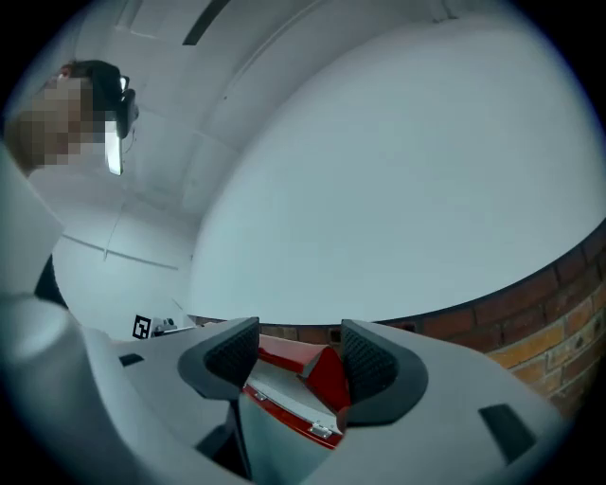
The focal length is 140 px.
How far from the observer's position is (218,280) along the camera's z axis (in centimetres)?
77.0

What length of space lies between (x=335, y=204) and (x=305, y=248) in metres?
0.129

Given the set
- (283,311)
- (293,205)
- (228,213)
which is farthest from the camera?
(228,213)

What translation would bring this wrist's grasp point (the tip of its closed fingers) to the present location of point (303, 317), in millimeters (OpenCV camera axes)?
(7, 112, 190)

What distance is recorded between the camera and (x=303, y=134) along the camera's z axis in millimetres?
535

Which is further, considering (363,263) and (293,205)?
(293,205)

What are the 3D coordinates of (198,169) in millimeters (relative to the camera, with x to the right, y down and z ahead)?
(-1383, -979, 1513)

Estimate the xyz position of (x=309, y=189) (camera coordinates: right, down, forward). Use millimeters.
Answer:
(17, -157, 404)

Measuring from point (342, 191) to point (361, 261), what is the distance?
0.559ft

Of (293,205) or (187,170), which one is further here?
(187,170)

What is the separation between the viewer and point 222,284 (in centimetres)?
70.9

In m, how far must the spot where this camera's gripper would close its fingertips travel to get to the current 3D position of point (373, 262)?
0.179

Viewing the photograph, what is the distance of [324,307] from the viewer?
27.0cm

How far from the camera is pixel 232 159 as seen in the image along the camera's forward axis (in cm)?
149.2

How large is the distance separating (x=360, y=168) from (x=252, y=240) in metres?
0.464

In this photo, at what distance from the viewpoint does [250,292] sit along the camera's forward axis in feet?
1.564

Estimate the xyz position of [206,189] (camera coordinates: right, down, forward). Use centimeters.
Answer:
(-144.2, -79.9, 183.1)

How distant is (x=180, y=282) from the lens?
1.822 m

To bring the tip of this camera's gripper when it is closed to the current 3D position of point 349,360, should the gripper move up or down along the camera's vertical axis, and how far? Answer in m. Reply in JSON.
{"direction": "down", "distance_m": 0.033}

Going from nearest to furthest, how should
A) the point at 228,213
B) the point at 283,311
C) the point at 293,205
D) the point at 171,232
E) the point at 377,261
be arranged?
1. the point at 377,261
2. the point at 283,311
3. the point at 293,205
4. the point at 228,213
5. the point at 171,232

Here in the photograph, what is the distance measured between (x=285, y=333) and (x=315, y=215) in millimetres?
438

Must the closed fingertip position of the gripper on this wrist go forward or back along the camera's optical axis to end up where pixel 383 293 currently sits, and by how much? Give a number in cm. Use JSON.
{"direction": "forward", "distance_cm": 9.8}

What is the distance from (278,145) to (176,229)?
8.324 feet

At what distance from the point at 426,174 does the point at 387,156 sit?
3.80 inches

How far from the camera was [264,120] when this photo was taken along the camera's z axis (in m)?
1.146

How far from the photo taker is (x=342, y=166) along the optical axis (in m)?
0.339

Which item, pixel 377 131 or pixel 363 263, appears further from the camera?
pixel 377 131
